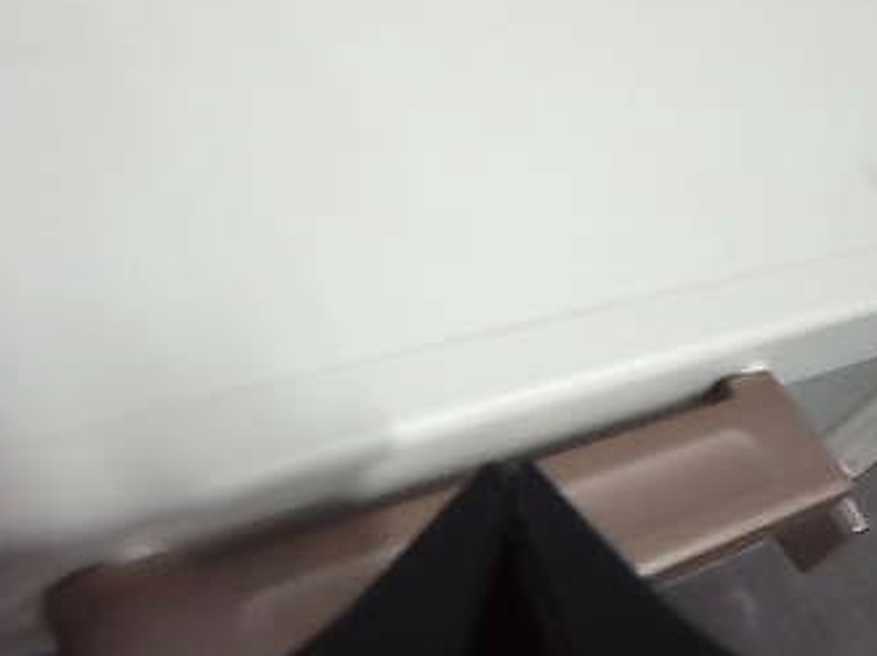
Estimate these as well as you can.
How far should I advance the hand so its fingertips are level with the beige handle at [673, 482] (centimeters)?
6.9 centimeters.

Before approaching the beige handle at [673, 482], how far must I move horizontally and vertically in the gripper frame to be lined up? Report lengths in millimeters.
27 millimeters to the right, 34 millimeters down.

